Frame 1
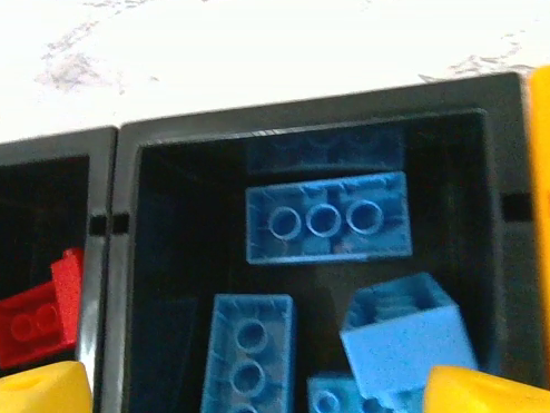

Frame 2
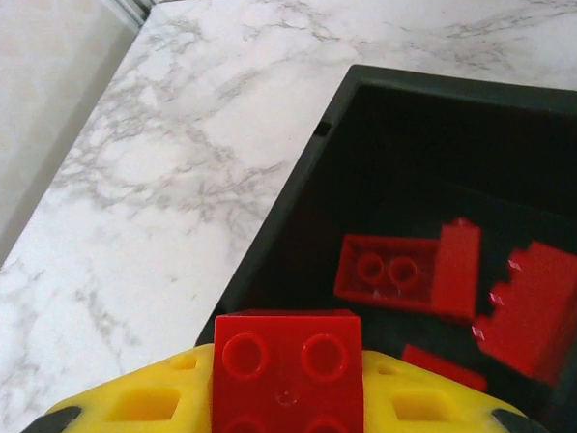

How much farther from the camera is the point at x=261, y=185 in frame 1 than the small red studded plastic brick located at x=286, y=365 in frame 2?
12 cm
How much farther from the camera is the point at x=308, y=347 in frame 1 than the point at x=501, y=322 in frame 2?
4 cm
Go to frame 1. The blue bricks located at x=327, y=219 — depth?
18 cm
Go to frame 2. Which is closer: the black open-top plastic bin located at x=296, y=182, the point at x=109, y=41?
The black open-top plastic bin located at x=296, y=182
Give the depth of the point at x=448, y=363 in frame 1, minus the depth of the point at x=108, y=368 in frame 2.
-14 cm
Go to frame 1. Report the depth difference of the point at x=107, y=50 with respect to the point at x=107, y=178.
11 cm
